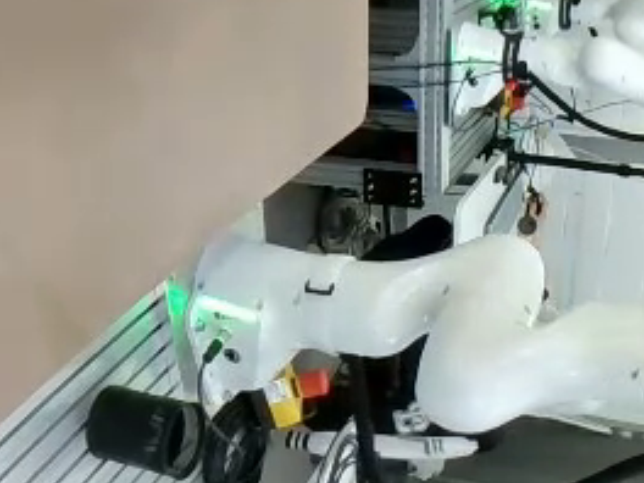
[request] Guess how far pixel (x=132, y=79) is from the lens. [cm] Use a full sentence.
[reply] Pixel (x=132, y=79) appears at a camera distance of 67.1 centimetres.
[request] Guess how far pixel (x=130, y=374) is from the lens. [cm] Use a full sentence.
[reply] Pixel (x=130, y=374) appears at a camera distance of 94.1 centimetres.
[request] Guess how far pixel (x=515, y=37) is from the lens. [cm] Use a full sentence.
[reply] Pixel (x=515, y=37) appears at a camera distance of 211.4 centimetres.
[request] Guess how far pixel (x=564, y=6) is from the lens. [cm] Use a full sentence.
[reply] Pixel (x=564, y=6) appears at a camera distance of 208.0 centimetres.
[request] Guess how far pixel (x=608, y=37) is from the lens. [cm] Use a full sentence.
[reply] Pixel (x=608, y=37) appears at a camera distance of 197.2 centimetres.
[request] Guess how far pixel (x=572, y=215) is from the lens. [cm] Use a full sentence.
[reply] Pixel (x=572, y=215) appears at a camera distance of 361.5 centimetres.
